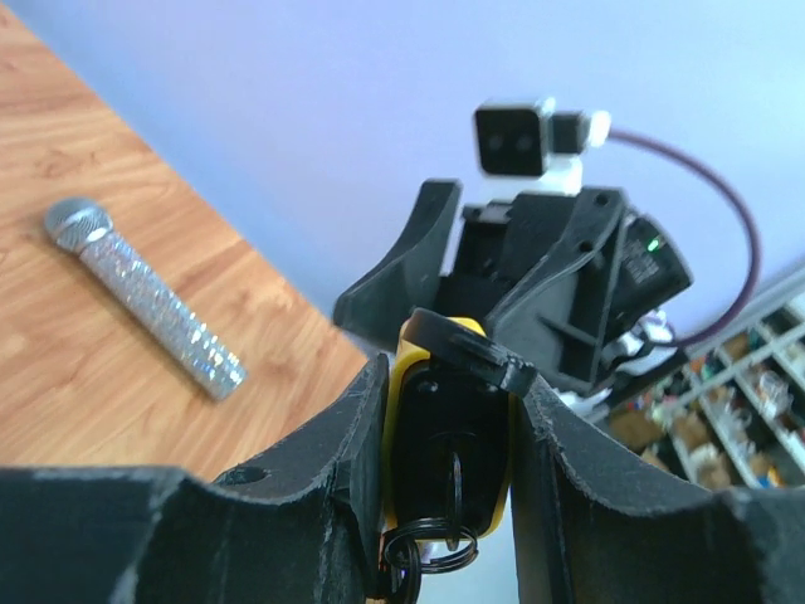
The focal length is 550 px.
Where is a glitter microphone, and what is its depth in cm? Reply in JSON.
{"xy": [147, 296], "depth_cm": 50.4}
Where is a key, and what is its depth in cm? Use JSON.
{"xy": [458, 472], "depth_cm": 12.5}
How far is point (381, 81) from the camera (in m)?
0.71
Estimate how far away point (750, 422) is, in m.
4.42
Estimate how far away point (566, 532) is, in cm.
7.6
